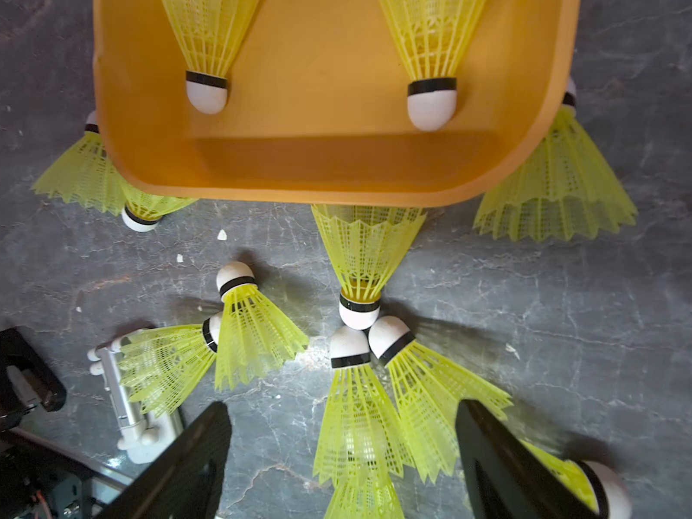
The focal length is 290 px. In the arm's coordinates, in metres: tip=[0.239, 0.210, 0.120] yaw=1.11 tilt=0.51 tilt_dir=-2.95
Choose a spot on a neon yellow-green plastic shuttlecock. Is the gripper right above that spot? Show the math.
Neon yellow-green plastic shuttlecock: pixel (432, 382)
Where the gripper would land: (389, 334)
Error right in the image ≈ 0.025 m
Error up in the image ≈ -0.020 m
Image right, in the arm's axes = (cos(yaw), sin(yaw)) = (cos(1.11), sin(1.11)) = (0.445, 0.896)
Image up, in the arm's axes = (-sin(yaw), cos(yaw)) = (-0.896, 0.445)
Move = error right × image right + error up × image up = 0.025 × (0.445, 0.896) + (-0.020) × (-0.896, 0.445) = (0.029, 0.014) m
Target = tip + move = (0.239, 0.210) + (0.029, 0.014) = (0.268, 0.224) m
Length of the move = √(0.029² + 0.014²) = 0.032 m
Lined up (within 0.02 m)? 0.032 ≥ 0.02, so no
